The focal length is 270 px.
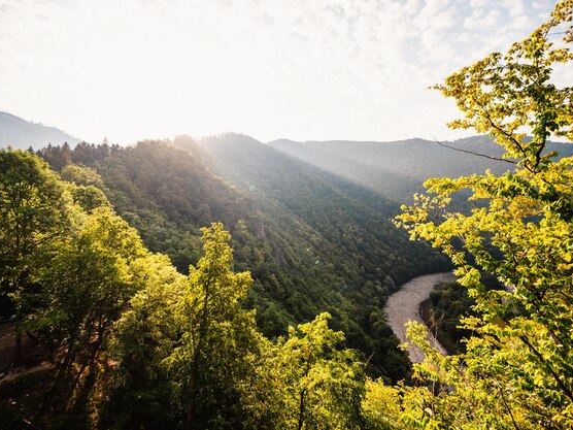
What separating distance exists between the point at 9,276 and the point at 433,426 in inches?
945

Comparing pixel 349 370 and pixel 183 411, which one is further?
pixel 183 411

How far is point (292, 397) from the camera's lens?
522 inches

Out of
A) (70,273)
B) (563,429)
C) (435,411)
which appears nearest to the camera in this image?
(563,429)

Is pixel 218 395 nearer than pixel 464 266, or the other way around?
pixel 464 266

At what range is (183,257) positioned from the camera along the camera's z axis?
50040 millimetres

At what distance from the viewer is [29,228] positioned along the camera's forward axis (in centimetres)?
1950

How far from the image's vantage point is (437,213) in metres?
10.3

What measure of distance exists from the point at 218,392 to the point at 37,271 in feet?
45.6

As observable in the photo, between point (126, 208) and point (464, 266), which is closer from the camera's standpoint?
point (464, 266)

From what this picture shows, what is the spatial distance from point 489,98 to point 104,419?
25.0 meters

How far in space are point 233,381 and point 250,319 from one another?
10.8ft

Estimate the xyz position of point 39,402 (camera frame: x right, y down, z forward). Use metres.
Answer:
(-15.32, 11.63, 16.34)

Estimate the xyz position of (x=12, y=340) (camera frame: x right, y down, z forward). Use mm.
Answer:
(-23510, 10801, 22535)

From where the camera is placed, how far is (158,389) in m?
17.3

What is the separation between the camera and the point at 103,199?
130ft

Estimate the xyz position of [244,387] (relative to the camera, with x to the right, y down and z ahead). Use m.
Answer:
(-2.24, 9.08, 14.38)

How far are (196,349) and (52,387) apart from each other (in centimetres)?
1291

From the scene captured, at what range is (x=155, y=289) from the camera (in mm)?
18288

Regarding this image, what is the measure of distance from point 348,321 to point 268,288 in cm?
2032

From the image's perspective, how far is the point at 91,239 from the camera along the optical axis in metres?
17.9

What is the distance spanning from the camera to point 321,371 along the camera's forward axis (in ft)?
37.5

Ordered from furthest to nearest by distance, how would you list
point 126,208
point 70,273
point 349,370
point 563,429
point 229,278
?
point 126,208 > point 70,273 > point 229,278 > point 349,370 > point 563,429
